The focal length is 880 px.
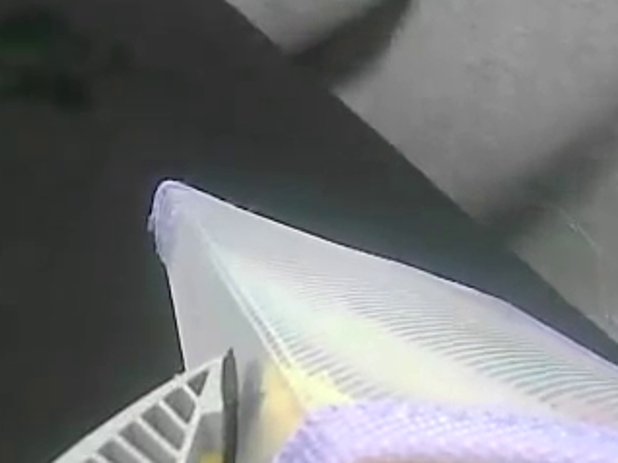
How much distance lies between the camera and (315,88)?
0.48m

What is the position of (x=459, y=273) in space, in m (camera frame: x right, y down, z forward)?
(0.076, 0.021, 0.443)

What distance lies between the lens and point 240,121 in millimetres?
452

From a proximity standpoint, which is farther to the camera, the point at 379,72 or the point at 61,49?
the point at 379,72

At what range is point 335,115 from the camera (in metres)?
0.48

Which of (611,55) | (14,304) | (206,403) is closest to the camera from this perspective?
(206,403)

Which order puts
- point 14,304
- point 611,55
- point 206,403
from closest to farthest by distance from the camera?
1. point 206,403
2. point 14,304
3. point 611,55

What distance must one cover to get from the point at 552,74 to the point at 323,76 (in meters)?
0.20

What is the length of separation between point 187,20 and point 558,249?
0.36 meters

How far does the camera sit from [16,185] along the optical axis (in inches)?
15.36

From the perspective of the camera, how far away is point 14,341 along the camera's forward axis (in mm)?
350

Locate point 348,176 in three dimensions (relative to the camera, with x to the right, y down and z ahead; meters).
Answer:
(0.021, -0.029, 0.455)

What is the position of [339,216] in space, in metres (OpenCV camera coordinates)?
(0.015, -0.007, 0.436)

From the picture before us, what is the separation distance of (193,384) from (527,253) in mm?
618

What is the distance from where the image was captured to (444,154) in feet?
2.09

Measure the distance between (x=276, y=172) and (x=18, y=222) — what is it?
0.413 ft

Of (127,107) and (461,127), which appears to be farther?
(461,127)

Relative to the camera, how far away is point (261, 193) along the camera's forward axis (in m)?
0.43

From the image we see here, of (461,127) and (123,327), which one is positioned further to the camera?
(461,127)

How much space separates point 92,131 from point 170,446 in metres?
0.32

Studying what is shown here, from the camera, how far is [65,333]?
1.172 ft

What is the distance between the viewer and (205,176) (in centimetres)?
42.4

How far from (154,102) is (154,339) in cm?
13.2
